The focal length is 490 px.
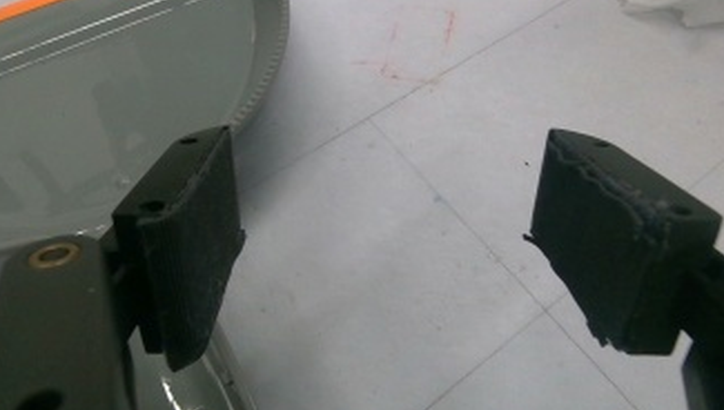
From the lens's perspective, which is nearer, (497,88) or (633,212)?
(633,212)

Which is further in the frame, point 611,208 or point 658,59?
point 658,59

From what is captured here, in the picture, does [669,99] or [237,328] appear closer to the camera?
[237,328]

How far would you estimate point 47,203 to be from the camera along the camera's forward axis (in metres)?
0.17

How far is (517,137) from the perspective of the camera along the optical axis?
0.598ft

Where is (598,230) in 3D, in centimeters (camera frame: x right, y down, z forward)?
(4.3, 0.5, 8.7)

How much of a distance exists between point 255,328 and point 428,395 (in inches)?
2.21

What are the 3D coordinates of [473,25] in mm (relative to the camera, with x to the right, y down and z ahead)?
(48, -77, 209)

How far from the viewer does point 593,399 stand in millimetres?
139

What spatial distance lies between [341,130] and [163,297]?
117 millimetres

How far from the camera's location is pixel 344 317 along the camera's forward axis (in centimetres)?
15.1

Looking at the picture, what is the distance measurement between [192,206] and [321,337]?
7.9 cm

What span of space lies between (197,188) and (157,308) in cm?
2.1

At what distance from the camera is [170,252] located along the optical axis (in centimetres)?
7.7

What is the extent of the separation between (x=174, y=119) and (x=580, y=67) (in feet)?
0.54

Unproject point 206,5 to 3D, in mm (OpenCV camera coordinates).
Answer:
(-69, -88, 213)

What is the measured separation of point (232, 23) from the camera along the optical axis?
20.9cm

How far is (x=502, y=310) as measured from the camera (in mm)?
152

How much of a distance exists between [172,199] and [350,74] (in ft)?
0.43

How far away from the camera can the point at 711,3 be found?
212 mm

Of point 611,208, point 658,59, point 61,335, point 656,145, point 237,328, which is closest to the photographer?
point 61,335

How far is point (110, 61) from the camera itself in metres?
0.20

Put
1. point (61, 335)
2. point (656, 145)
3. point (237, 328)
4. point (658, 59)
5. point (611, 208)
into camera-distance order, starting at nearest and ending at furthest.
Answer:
point (61, 335), point (611, 208), point (237, 328), point (656, 145), point (658, 59)
